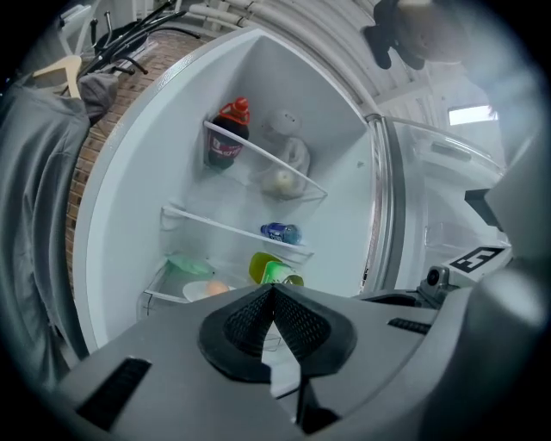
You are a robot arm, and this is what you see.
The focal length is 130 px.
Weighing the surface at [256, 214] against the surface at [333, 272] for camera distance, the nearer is the surface at [333, 272].
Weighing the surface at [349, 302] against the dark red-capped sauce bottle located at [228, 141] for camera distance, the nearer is the surface at [349, 302].
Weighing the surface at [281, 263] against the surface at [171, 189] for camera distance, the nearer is the surface at [171, 189].
